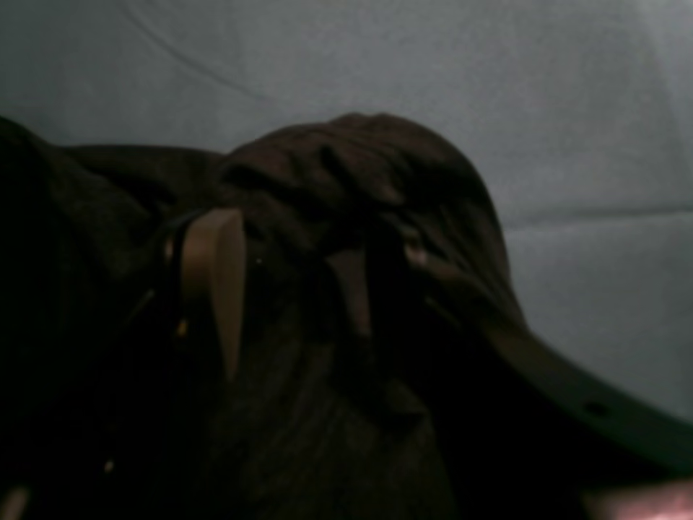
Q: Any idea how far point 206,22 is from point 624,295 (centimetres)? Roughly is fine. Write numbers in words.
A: Twenty-seven centimetres.
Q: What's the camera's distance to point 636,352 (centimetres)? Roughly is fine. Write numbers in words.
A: Twenty-two centimetres.
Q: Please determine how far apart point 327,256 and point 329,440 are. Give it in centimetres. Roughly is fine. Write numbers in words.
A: Seven centimetres.
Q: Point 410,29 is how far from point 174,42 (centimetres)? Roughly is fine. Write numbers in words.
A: Fourteen centimetres.
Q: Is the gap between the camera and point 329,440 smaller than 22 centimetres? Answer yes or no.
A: Yes.
